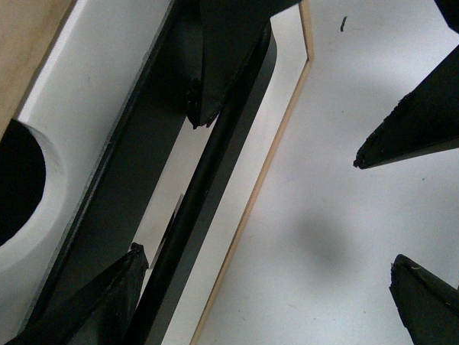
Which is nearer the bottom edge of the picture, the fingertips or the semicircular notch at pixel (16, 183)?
the fingertips
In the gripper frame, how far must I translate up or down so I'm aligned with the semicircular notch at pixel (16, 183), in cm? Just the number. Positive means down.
-2.5
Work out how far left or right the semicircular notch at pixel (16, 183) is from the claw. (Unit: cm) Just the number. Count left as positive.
+7.5
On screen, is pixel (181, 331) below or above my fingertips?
below
